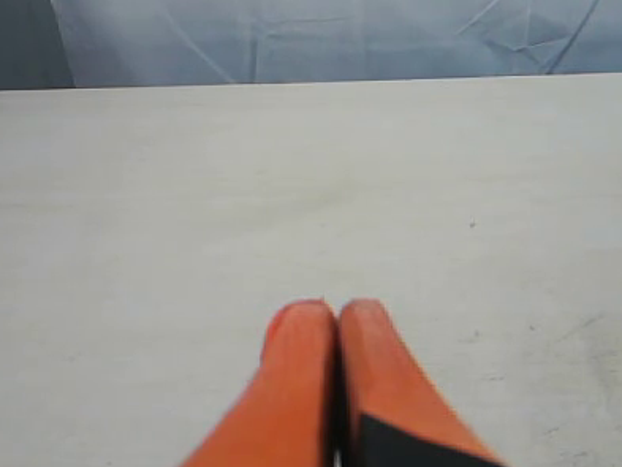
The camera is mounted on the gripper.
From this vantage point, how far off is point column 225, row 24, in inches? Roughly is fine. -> 29 in
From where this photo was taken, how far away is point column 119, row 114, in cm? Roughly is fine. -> 66 cm
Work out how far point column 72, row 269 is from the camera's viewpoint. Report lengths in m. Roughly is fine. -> 0.48 m
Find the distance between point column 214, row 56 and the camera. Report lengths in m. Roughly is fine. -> 0.77 m
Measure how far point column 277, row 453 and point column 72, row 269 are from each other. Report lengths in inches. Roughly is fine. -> 17 in
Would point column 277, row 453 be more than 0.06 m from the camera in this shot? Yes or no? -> yes
